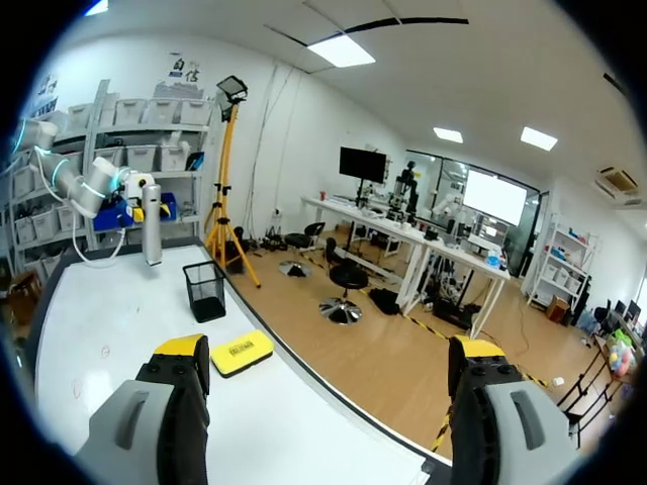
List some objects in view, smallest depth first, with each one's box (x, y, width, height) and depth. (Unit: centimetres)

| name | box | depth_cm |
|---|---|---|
| yellow whiteboard eraser | [210, 329, 63, 49] | 28.1 |
| black mesh pen holder | [183, 261, 42, 61] | 41.0 |
| white storage bin | [180, 100, 31, 25] | 127.3 |
| white storage bin | [160, 146, 26, 26] | 133.6 |
| white projection screen | [463, 170, 64, 56] | 147.2 |
| black stool | [319, 237, 49, 88] | 169.9 |
| yellow tripod | [204, 102, 57, 186] | 198.0 |
| black stool | [279, 222, 46, 55] | 210.8 |
| black monitor | [340, 147, 46, 36] | 233.7 |

